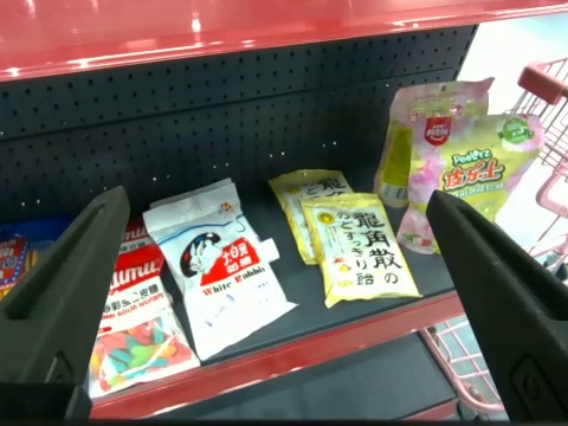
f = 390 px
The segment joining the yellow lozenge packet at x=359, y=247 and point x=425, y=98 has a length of 228 mm.
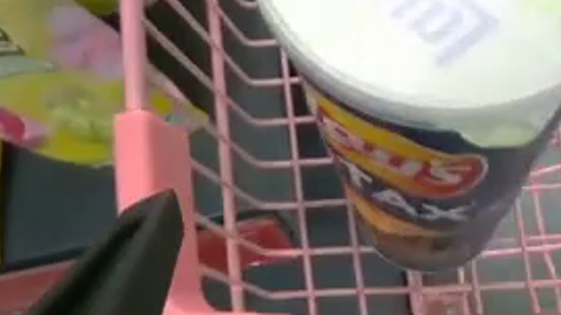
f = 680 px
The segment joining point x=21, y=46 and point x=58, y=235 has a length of 164 mm.
